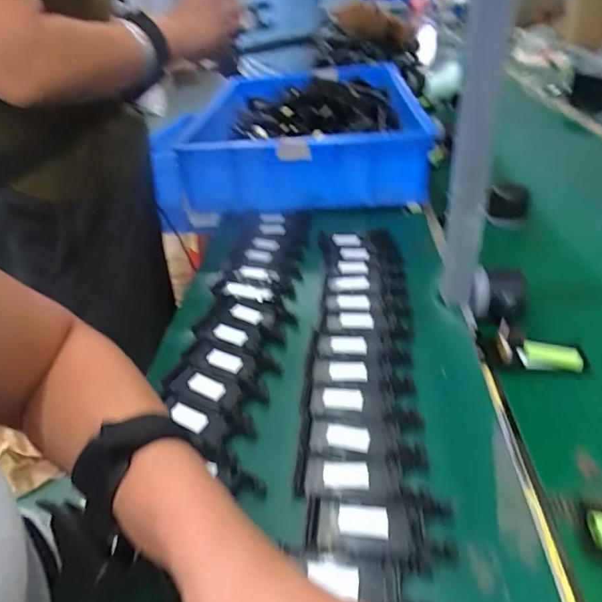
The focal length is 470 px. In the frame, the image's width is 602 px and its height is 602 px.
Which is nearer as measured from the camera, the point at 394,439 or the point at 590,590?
the point at 590,590

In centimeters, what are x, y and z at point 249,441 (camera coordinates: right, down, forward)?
(-4.4, 12.2, 40.8)

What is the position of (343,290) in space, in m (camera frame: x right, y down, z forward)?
(0.053, -0.013, 0.586)

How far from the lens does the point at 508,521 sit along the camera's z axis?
1.102ft

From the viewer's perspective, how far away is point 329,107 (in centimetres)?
111.3

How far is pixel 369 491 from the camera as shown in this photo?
1.194ft

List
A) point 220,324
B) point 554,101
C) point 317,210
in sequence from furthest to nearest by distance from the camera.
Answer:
point 554,101 → point 317,210 → point 220,324

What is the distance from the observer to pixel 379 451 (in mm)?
393

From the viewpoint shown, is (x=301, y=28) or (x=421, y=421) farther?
(x=301, y=28)

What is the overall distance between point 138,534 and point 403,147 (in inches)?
24.10

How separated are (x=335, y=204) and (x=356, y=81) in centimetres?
49.1

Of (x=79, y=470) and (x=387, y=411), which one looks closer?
(x=79, y=470)

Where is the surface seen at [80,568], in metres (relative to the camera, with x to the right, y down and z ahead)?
(-0.142, 0.172, 0.304)

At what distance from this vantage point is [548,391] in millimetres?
483

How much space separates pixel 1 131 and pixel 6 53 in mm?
123

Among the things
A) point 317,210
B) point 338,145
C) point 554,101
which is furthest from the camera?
point 554,101

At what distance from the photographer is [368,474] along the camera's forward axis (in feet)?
1.23

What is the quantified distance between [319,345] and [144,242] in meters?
0.33

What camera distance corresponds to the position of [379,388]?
0.45 m

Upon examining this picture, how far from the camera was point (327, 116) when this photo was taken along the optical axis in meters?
1.09

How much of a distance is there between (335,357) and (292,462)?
0.429 feet

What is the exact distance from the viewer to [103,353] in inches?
12.28

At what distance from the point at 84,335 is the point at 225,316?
0.807 feet
